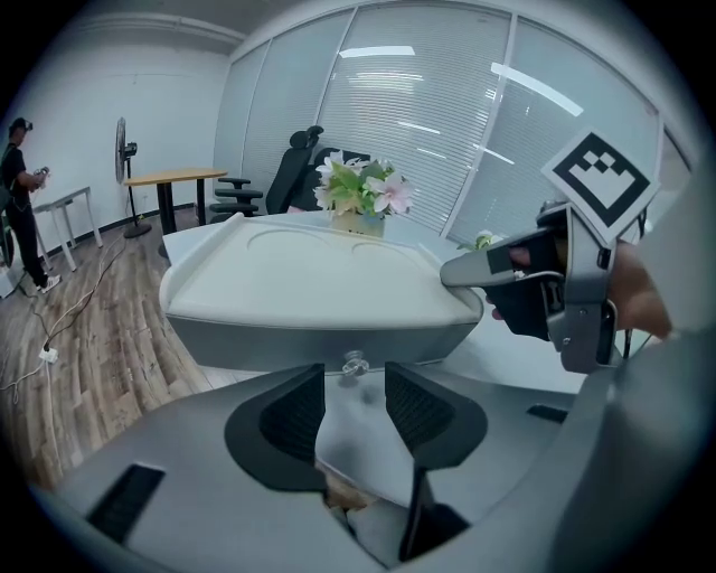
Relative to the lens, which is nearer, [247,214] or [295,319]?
[295,319]

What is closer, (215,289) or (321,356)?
(215,289)

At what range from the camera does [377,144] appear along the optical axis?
822 mm

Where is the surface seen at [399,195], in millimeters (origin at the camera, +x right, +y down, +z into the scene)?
(68, -141, 246)

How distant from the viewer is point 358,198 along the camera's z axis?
0.843 ft

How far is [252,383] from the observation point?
62mm

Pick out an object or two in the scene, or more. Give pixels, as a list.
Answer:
- person [20,202]
- small clear knob [354,362]

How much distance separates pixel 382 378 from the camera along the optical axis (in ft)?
0.45

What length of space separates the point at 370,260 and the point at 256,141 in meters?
2.05

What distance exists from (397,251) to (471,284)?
0.10m

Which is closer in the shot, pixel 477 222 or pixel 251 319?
pixel 251 319

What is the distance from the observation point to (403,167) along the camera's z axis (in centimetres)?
81.4

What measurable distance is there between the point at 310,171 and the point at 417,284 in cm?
109.1

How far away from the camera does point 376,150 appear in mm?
838

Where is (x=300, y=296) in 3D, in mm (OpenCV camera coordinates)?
(-35, 8, 102)

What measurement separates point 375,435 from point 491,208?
3.365ft

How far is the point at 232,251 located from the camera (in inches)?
4.64

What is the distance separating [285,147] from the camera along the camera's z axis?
44.50 inches
